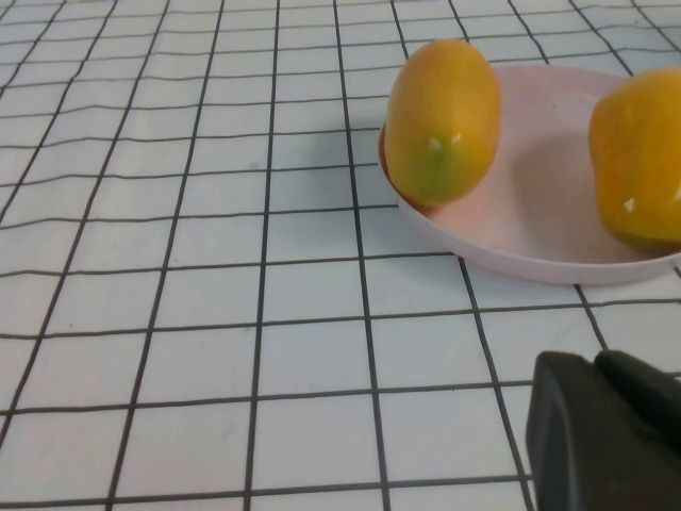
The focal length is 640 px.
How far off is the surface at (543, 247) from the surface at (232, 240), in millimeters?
I get 154 mm.
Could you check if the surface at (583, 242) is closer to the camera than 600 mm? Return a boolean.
True
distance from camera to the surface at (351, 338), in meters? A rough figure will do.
Roughly 0.28 m from the viewpoint.
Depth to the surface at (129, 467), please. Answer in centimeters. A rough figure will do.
Approximately 24 cm.
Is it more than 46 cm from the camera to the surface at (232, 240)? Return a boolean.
False
